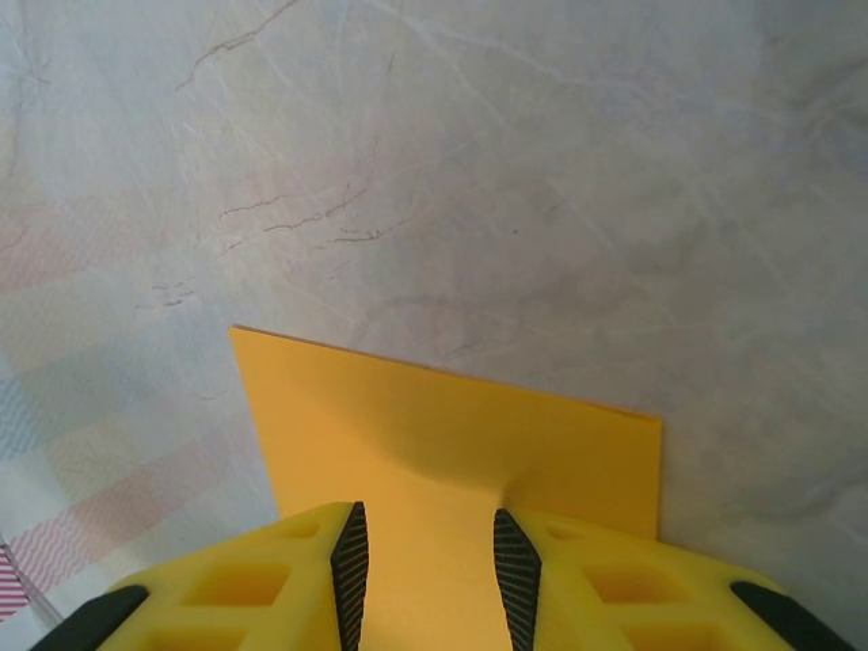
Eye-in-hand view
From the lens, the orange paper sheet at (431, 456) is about 9.6 cm away.
